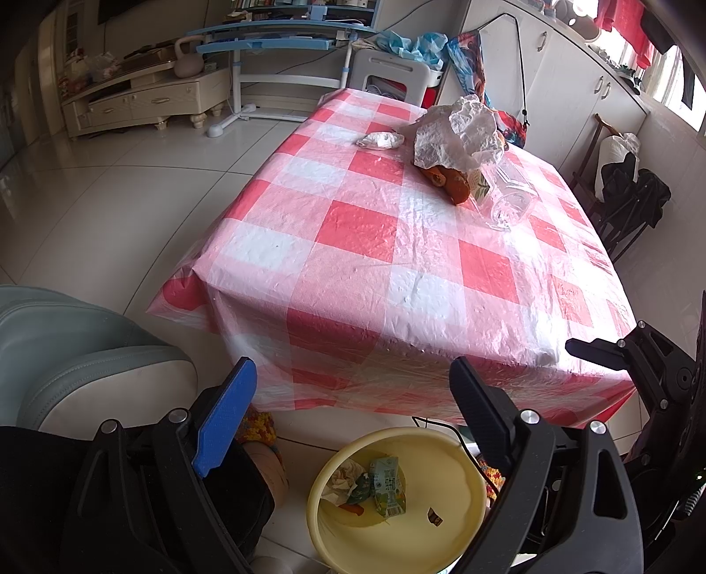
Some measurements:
Comparing pixel x=325, y=66 with pixel x=523, y=210, the object at greater depth is pixel x=325, y=66.
The front-to-back separation from pixel x=228, y=259 back to pixel x=364, y=164 is 10 centimeters.
Checking pixel x=204, y=217 against pixel x=478, y=181, the farther from the camera turns out to be pixel x=204, y=217.
Pixel x=430, y=291 is at a depth of 18 centimeters.
The vector from pixel x=478, y=181 to pixel x=364, y=164 has a length of 12 centimeters.
